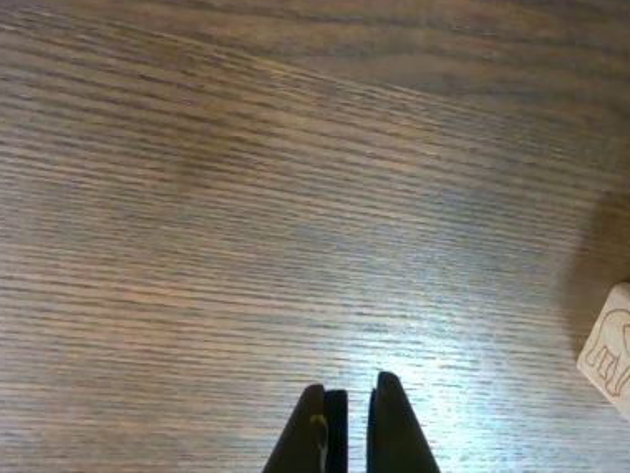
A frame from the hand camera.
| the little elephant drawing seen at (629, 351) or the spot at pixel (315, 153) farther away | little elephant drawing seen at (629, 351) |
